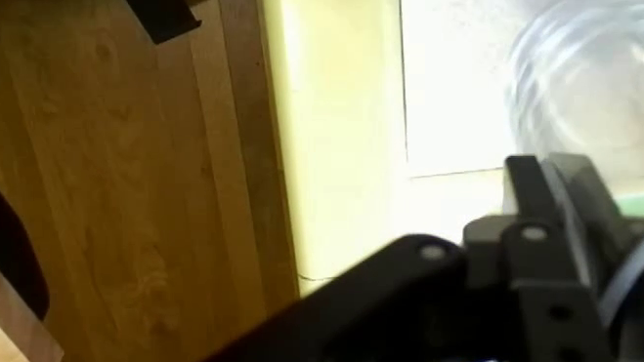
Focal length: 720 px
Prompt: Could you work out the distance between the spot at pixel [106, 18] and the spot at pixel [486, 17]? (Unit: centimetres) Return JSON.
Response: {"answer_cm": 100.6}

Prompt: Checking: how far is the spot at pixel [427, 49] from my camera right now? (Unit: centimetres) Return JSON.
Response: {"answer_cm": 30.6}

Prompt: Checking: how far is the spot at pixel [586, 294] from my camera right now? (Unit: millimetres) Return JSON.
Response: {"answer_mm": 100}

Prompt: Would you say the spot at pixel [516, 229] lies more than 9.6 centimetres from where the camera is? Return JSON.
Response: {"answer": true}

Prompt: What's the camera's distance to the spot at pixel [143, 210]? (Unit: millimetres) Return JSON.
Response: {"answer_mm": 1374}

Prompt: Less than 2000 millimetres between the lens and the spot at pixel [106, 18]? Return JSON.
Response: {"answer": true}

